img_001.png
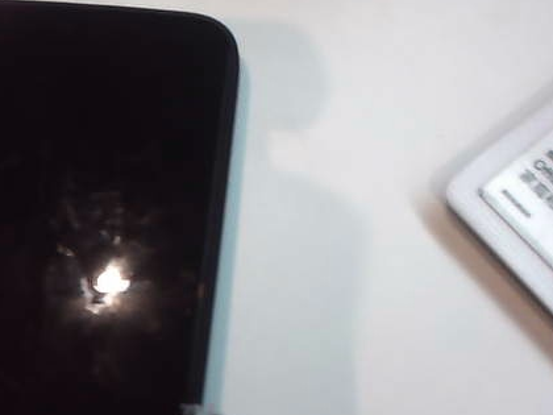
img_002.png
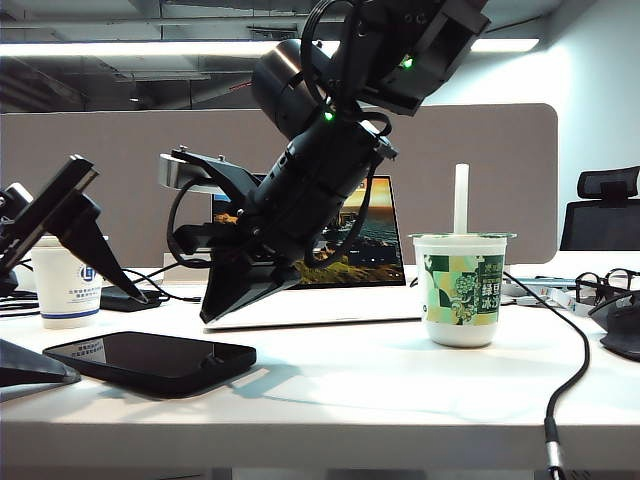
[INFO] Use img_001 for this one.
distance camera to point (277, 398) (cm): 13.0
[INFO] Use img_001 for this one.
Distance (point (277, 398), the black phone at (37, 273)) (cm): 5.8
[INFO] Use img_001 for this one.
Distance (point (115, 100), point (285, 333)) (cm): 6.7
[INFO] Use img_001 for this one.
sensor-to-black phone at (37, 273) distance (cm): 12.8
